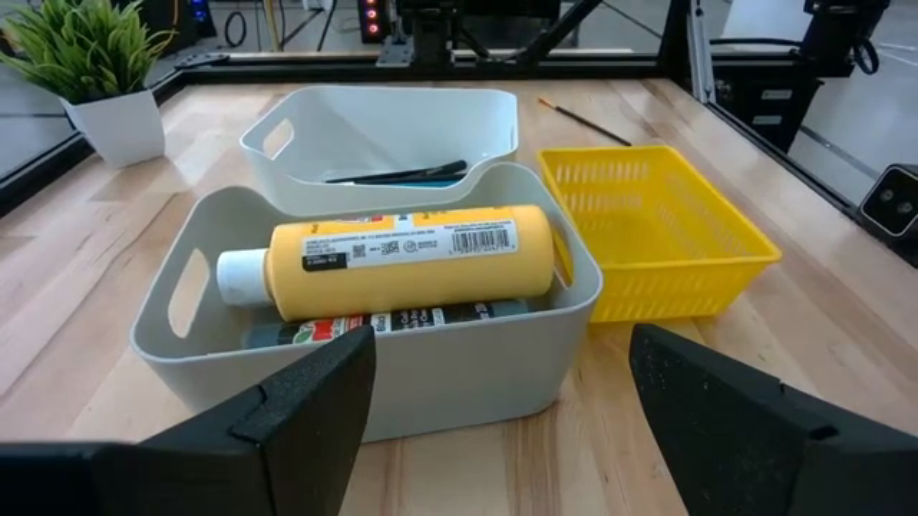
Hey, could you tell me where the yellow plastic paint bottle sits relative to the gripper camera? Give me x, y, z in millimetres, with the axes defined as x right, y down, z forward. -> (-25, -2, 220)
